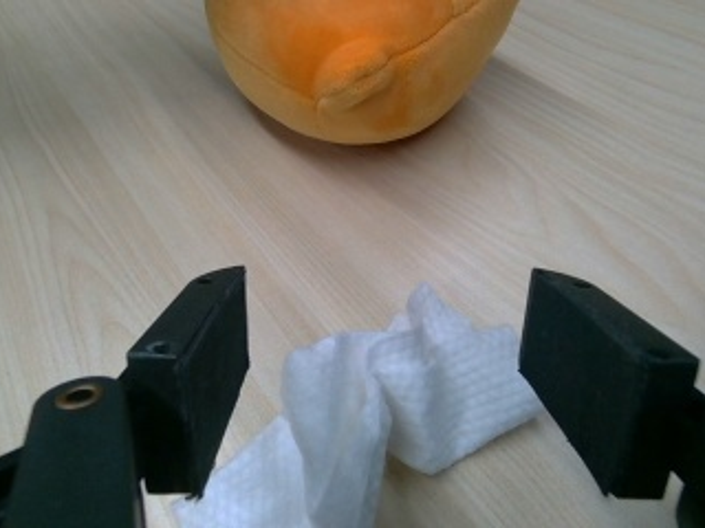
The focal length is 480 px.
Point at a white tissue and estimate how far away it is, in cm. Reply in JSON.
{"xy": [413, 390], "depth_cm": 13.7}
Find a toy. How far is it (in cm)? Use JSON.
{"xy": [358, 69], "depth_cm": 18.0}
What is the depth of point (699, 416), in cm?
6.5
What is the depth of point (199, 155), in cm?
25.3
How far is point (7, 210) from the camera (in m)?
0.246
